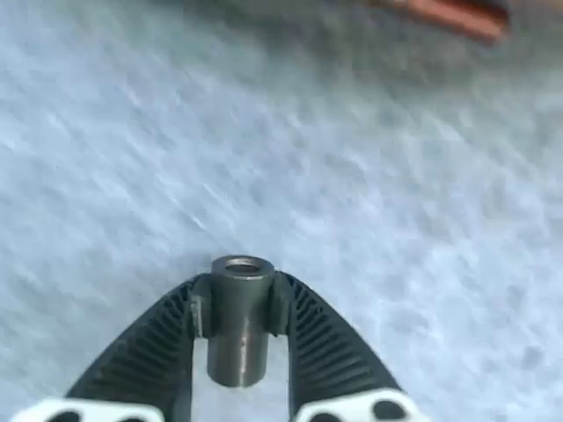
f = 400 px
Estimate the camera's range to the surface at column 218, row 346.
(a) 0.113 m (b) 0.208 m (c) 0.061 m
(a)
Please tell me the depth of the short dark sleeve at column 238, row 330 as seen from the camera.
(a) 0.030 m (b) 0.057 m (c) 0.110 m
(c)
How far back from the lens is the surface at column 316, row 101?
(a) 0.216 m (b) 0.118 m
(b)
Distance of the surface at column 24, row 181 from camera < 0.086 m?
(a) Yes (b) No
(b)
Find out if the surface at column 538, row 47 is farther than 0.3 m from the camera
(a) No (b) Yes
(a)
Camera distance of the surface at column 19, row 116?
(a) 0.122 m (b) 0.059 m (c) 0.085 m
(a)
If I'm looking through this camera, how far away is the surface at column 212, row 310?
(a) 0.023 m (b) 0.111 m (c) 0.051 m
(b)
